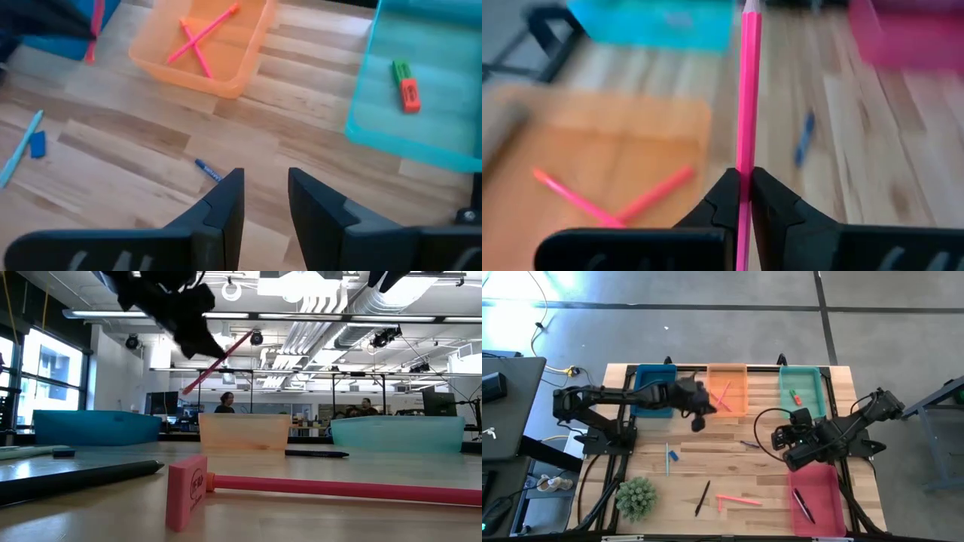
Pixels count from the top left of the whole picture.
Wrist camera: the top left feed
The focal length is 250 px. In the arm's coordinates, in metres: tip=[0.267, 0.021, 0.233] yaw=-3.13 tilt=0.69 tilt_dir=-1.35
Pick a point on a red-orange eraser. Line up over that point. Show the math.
Red-orange eraser: pixel (405, 83)
Where the gripper would land: (284, 204)
Gap right in the picture ~ 0.188 m
Gap up in the picture ~ 0.173 m
Picture right, in the arm's axes = (cos(yaw), sin(yaw)) = (cos(-3.13), sin(-3.13)) = (-1.000, -0.012)
Picture up, in the arm's axes = (-sin(yaw), cos(yaw)) = (0.012, -1.000)
Move = gap right * picture right + gap up * picture up = 0.188 * (-1.000, -0.012) + 0.173 * (0.012, -1.000) = (-0.186, -0.175) m
Goal = tip + move = (0.267, 0.021) + (-0.186, -0.175) = (0.081, -0.154) m
Length of the move = sqrt((-0.186)**2 + (-0.175)**2) = 0.255 m
Already lined up (within 0.02 m)? 0.255 >= 0.02, so no
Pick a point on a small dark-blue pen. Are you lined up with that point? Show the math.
Small dark-blue pen: pixel (209, 171)
Where the gripper would land: (284, 204)
Gap right in the picture ~ -0.110 m
Gap up in the picture ~ 0.049 m
Picture right, in the arm's axes = (cos(yaw), sin(yaw)) = (cos(-3.13), sin(-3.13)) = (-1.000, -0.012)
Picture up, in the arm's axes = (-sin(yaw), cos(yaw)) = (0.012, -1.000)
Move = gap right * picture right + gap up * picture up = -0.110 * (-1.000, -0.012) + 0.049 * (0.012, -1.000) = (0.111, -0.048) m
Goal = tip + move = (0.267, 0.021) + (0.111, -0.048) = (0.378, -0.027) m
Length of the move = sqrt(0.111**2 + (-0.048)**2) = 0.121 m
Lined up (within 0.02 m)? 0.121 >= 0.02, so no
